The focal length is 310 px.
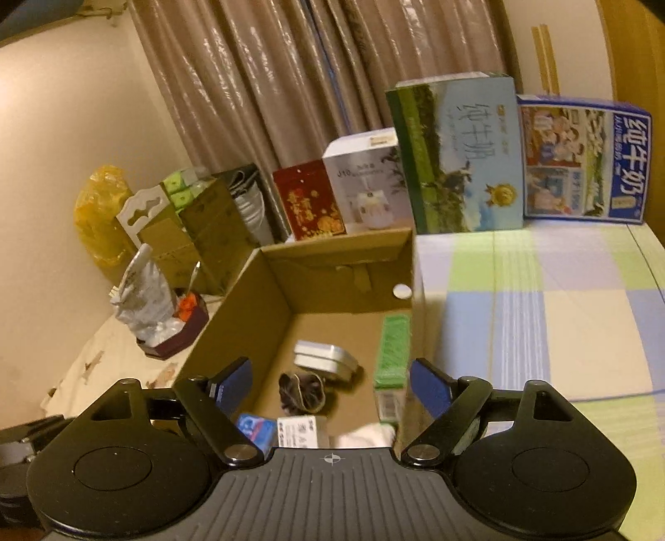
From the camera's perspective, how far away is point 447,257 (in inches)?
19.25

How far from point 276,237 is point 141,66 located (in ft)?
4.81

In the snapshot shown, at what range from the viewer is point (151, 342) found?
3.114ft

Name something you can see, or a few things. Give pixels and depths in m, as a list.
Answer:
- white case (324, 356): 0.331 m
- open cardboard box (233, 316): 0.356 m
- green medicine box (391, 354): 0.278 m
- dark scrunchie (302, 391): 0.321 m
- blue pack (256, 429): 0.308 m

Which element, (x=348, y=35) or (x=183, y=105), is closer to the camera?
(x=348, y=35)

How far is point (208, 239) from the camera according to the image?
3.804 ft

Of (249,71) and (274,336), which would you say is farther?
(249,71)

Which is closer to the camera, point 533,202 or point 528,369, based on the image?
point 528,369

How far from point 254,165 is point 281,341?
1.32 metres

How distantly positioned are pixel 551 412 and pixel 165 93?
2.06m

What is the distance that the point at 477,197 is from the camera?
0.47 meters

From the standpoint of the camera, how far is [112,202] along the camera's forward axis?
1.13m

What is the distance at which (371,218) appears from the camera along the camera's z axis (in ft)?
1.84

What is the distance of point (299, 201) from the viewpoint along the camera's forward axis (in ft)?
1.92

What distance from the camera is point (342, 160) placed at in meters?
0.50

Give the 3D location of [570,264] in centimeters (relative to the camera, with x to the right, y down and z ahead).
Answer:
(37.3, -3.6, 38.0)

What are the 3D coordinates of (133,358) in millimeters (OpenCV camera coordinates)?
(-774, 272, 1014)

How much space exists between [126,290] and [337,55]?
4.151 ft
